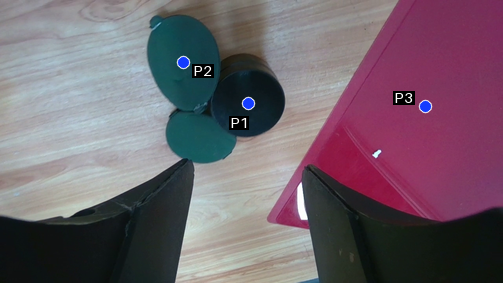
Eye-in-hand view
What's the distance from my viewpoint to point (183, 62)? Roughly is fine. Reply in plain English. 15 cm.
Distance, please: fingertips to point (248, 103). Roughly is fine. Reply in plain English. My estimate: 4 cm.
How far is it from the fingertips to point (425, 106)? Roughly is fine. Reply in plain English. Around 16 cm, I'd say.
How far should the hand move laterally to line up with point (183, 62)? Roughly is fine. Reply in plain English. It comes to 4 cm to the left.
